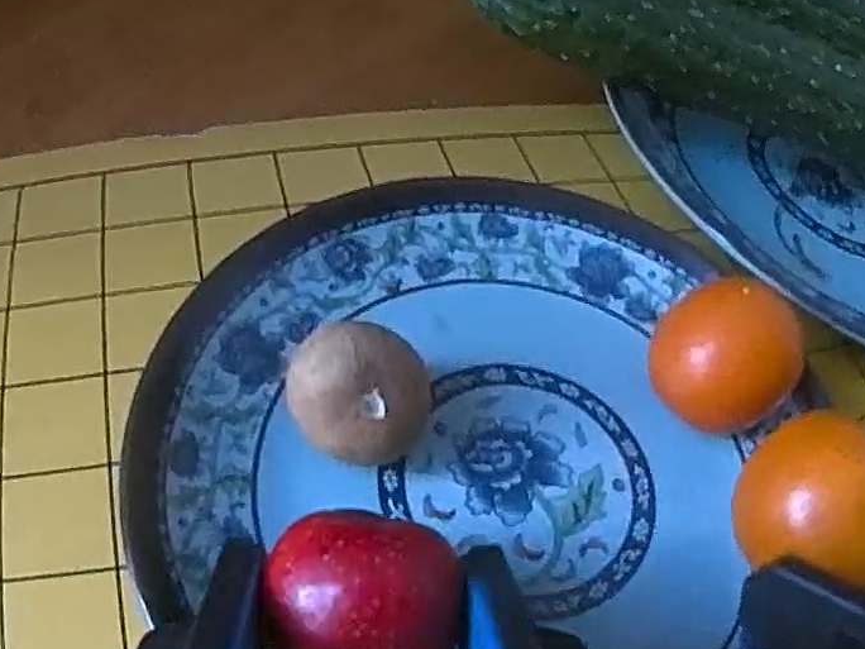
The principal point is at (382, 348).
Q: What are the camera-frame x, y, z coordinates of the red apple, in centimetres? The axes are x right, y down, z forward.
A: (0.1, 3.3, 10.1)
